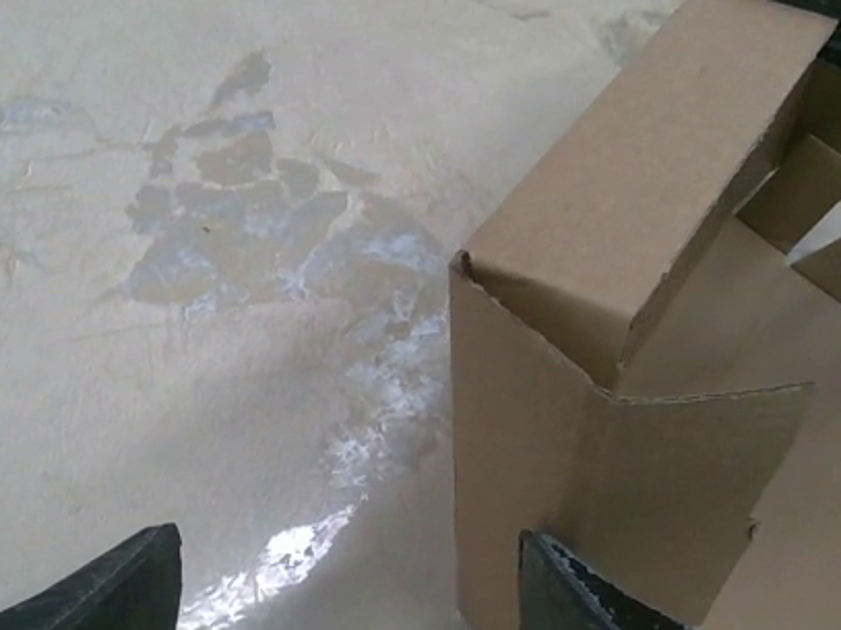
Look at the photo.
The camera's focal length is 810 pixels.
Relative to the jaws, the side-to-side position of the box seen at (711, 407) is 5.8 centimetres to the right.
